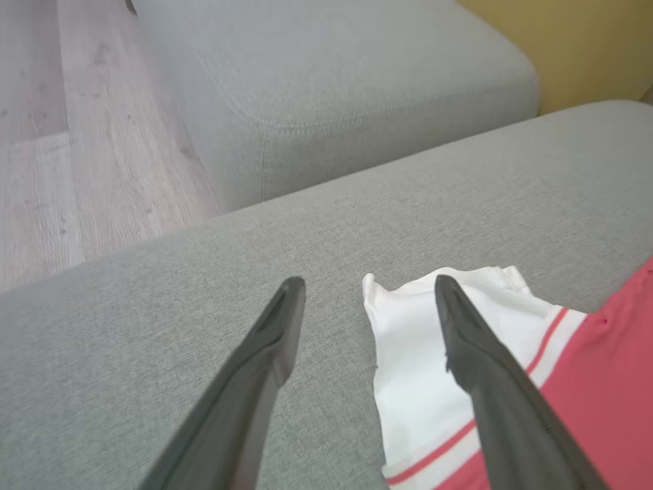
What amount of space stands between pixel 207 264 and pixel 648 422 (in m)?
0.29

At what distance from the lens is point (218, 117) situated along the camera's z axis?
0.45 metres

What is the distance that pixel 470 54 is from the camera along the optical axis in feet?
1.64

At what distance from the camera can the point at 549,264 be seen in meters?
0.23

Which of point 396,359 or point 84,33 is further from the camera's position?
point 84,33

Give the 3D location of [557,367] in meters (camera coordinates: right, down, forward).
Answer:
(0.131, 0.070, 0.171)

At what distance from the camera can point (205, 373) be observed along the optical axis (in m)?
0.19

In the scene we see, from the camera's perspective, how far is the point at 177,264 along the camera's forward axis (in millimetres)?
249

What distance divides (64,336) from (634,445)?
336mm

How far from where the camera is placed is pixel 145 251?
0.869 ft

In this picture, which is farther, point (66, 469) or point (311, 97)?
point (311, 97)

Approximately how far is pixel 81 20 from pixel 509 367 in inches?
64.92

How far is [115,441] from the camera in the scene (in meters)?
0.17

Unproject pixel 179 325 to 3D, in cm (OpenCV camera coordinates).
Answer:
(-8.9, 4.9, 21.2)

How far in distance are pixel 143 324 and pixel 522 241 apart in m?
0.27

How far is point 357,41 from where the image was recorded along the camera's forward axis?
0.47 metres

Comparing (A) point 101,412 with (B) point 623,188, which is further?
(B) point 623,188
